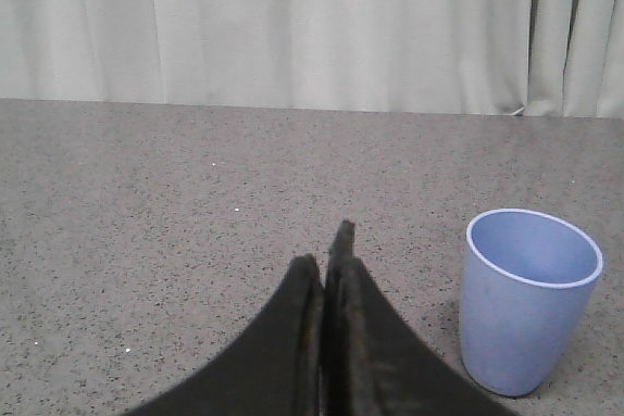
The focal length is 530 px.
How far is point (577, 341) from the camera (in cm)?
40.1
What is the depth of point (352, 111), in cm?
78.7
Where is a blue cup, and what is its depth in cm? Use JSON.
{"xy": [527, 302], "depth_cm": 30.1}
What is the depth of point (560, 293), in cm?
29.4
